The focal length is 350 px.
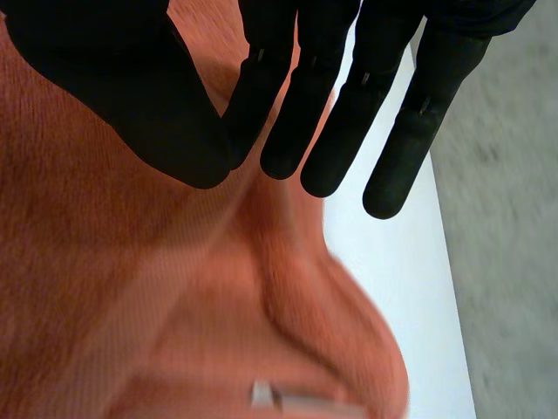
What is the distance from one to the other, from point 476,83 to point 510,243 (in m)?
0.222

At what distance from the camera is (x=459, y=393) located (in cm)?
39.3

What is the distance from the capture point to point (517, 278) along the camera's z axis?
1.362 feet

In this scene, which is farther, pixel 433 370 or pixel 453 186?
pixel 453 186

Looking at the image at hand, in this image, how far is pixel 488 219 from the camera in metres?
0.443

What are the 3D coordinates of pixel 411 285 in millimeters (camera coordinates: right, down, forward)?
(134, 79, 340)

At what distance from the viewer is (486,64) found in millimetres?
467

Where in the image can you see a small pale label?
[266,395]

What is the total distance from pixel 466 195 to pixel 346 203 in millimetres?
280

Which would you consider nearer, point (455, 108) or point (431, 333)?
point (431, 333)

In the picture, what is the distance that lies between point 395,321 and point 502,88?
0.357 metres

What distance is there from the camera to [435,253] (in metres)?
0.424

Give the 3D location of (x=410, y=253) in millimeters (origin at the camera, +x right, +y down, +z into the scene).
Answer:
(139, 49, 356)

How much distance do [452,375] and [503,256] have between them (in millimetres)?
161

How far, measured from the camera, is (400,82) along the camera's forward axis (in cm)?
45.7

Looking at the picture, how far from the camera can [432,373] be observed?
338 millimetres

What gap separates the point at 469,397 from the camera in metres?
0.420
